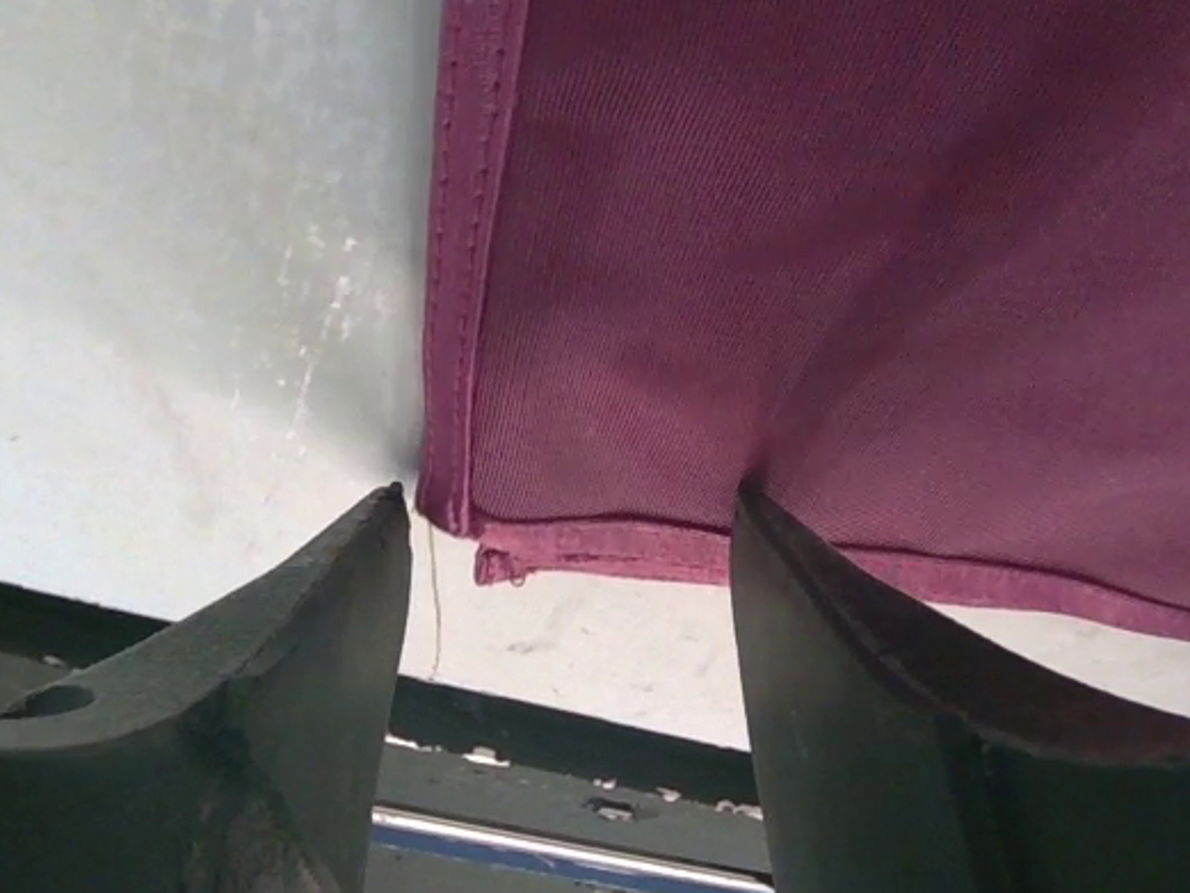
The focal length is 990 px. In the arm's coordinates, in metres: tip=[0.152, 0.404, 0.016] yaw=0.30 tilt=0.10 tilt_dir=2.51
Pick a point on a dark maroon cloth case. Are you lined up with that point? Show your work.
Dark maroon cloth case: pixel (985, 208)
Spot straight below the gripper: (569, 496)
Gap right in the image ~ 0.048 m
Gap up in the image ~ 0.053 m
Image right, in the arm's axes = (cos(yaw), sin(yaw)) = (cos(0.30), sin(0.30)) = (0.955, 0.296)
Image up, in the arm's axes = (-sin(yaw), cos(yaw)) = (-0.296, 0.955)
Move = gap right * image right + gap up * image up = 0.048 * (0.955, 0.296) + 0.053 * (-0.296, 0.955) = (0.030, 0.065) m
New position = tip + move = (0.152, 0.404) + (0.030, 0.065) = (0.182, 0.469) m
Distance to move = sqrt(0.030**2 + 0.065**2) = 0.072 m
Lined up (within 0.02 m)? 0.072 >= 0.02, so no
